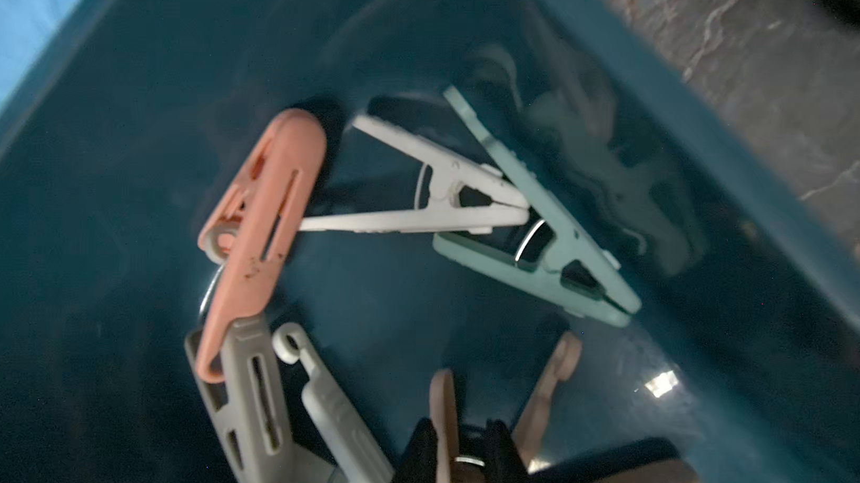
Query: You're trying to reach the teal bin near (x=142, y=81). Move left or right?
Result: left
Query: How far is the teal bin near (x=142, y=81) displaced vertically from the end effector's aim, in the end effector frame?
Result: up: 8 centimeters
Query: Going 3 centimeters along the direction the fingers point: short of the pinkish-tan clothespin near (x=446, y=409) still? Yes or no?
Result: no
Query: What distance is the teal bin near (x=142, y=81) from the camera at?
Result: 7 centimeters
